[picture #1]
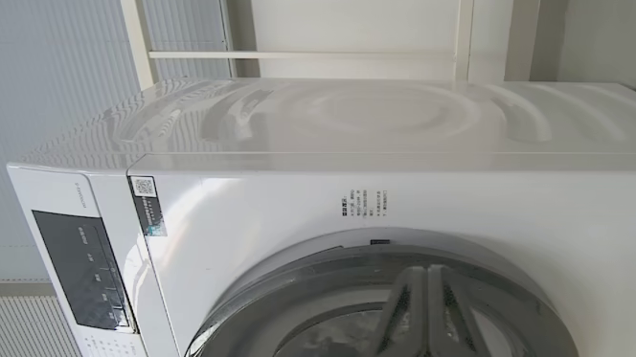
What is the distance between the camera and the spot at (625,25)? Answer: about 686 millimetres
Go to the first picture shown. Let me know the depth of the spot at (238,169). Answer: about 434 millimetres
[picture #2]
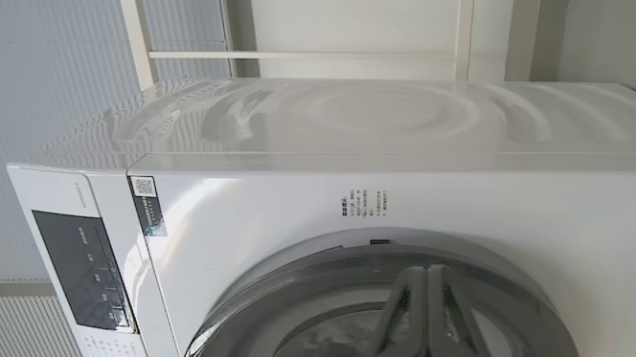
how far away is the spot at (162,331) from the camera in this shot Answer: about 509 millimetres
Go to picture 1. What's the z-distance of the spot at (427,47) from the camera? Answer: about 1081 millimetres
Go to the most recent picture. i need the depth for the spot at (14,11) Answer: about 1202 millimetres
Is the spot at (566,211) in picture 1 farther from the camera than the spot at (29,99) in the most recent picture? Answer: no
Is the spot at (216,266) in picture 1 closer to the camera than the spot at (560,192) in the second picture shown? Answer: no
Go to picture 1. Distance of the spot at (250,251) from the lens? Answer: about 466 millimetres
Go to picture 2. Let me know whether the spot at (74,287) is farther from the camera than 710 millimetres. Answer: no
